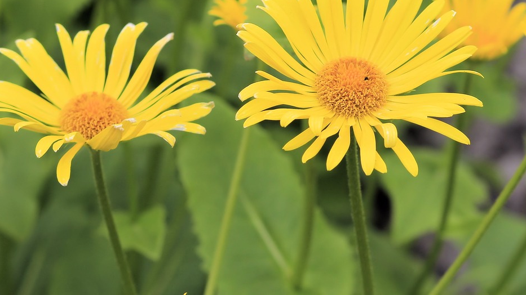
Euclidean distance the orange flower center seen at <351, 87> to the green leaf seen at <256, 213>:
10 centimeters
